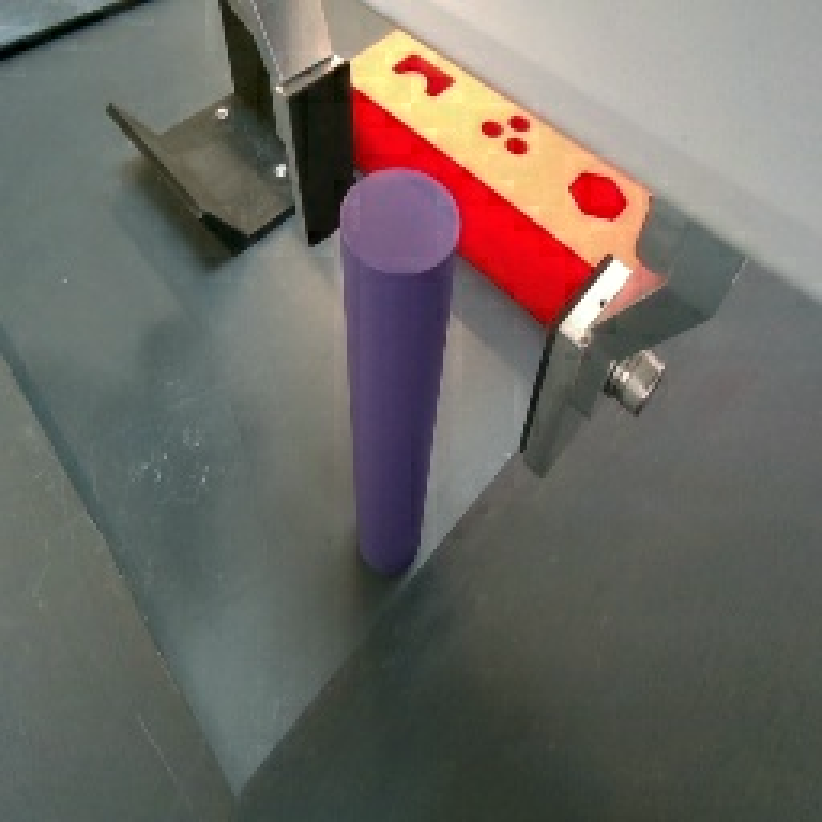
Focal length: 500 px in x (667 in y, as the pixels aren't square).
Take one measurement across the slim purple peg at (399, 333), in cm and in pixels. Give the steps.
Physical size ~ 14.5 cm
Opposite edges: (399, 171), (399, 569)
Size in the image = 569 - 171 = 398 px
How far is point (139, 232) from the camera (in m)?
0.35
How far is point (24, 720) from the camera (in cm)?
17.0
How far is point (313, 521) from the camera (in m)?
0.26
